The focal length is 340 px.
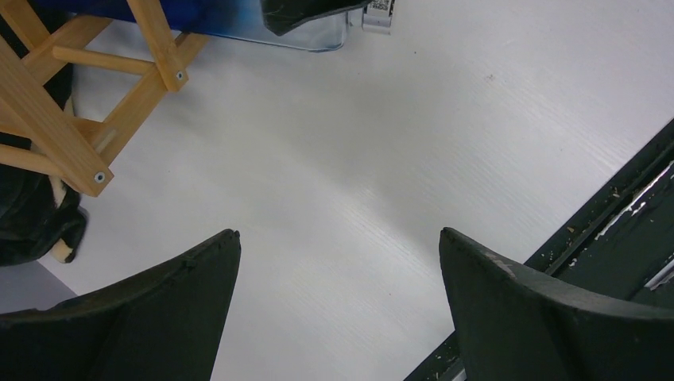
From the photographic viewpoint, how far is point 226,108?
0.360 metres

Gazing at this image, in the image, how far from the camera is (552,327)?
2.75 inches

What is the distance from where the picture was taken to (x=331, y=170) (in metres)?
0.352

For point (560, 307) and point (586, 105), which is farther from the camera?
point (586, 105)

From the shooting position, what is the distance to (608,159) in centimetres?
30.8

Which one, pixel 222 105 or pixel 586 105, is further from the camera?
pixel 222 105

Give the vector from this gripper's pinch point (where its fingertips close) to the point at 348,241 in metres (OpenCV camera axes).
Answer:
(0.008, 0.034, 0.211)

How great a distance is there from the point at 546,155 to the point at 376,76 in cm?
17.5

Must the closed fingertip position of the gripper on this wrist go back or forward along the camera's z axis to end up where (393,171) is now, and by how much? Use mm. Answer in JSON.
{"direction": "forward", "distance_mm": 192}

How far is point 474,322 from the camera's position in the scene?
10.9 centimetres

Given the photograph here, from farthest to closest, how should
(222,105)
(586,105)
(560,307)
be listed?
(222,105), (586,105), (560,307)

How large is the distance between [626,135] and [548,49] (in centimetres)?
10.3

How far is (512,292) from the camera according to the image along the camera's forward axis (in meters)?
0.086

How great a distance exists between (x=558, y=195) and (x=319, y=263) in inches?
9.62

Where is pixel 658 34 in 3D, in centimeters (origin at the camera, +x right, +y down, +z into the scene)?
(26.5, -13.2, 28.6)

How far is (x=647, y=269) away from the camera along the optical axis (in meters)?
0.313

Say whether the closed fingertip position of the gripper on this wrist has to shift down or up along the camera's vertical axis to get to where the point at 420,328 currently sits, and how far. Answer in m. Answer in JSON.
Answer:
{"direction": "down", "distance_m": 0.126}

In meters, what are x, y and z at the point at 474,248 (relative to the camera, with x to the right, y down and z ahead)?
(0.044, 0.019, 0.115)

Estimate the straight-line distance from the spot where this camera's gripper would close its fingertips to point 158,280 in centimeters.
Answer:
7.6

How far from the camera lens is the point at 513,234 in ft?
1.089

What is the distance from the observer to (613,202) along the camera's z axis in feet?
1.028

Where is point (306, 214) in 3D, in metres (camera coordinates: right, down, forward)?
(-0.038, 0.024, 0.364)

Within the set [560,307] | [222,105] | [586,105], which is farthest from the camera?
[222,105]

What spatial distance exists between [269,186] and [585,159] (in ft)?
1.003

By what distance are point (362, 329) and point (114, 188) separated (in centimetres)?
32.8

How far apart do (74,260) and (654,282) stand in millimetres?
629
